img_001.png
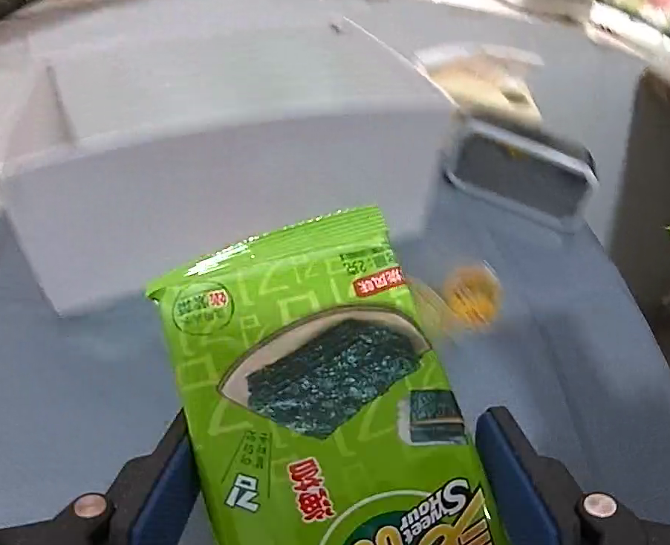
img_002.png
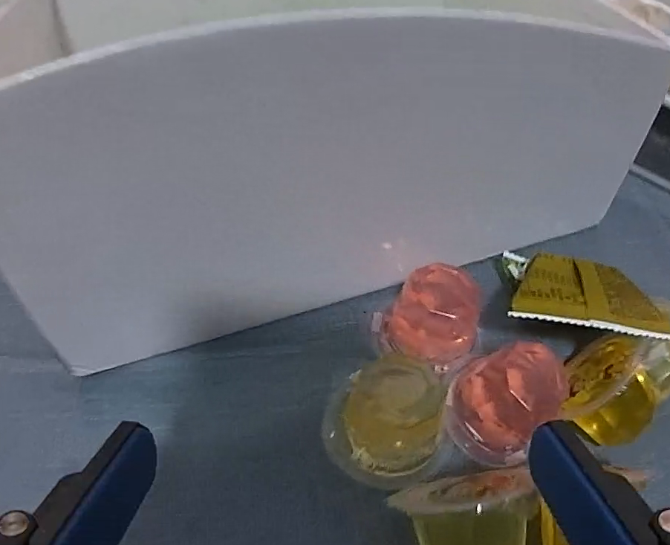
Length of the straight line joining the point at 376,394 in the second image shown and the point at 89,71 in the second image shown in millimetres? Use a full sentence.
The direct distance between the point at 376,394 in the second image shown and the point at 89,71 in the second image shown works out to 119 millimetres.
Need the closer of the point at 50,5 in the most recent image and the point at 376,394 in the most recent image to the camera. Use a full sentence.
Of the point at 50,5 in the most recent image and the point at 376,394 in the most recent image, nearest the camera position is the point at 376,394 in the most recent image.
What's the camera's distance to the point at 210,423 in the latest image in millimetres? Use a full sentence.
The point at 210,423 in the latest image lies at roughly 154 millimetres from the camera.
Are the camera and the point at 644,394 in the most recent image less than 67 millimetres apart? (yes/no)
no
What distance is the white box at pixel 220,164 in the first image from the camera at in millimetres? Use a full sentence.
The range from the camera to the white box at pixel 220,164 in the first image is 250 millimetres.
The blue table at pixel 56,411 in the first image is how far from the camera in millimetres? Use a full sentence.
The blue table at pixel 56,411 in the first image appears at a camera distance of 227 millimetres.
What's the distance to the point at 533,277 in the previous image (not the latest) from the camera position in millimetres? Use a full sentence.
In camera coordinates, the point at 533,277 in the previous image (not the latest) has a depth of 342 millimetres.
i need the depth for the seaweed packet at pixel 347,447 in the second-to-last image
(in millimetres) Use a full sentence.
The camera is separated from the seaweed packet at pixel 347,447 in the second-to-last image by 105 millimetres.
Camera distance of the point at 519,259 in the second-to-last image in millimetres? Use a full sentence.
Looking through the camera, the point at 519,259 in the second-to-last image is about 355 millimetres away.
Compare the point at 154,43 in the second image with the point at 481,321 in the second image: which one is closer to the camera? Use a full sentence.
Depth-wise, of the point at 154,43 in the second image and the point at 481,321 in the second image, the nearer is the point at 154,43 in the second image.
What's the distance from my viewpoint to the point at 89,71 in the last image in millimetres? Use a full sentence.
The distance between the lens and the point at 89,71 in the last image is 84 millimetres.
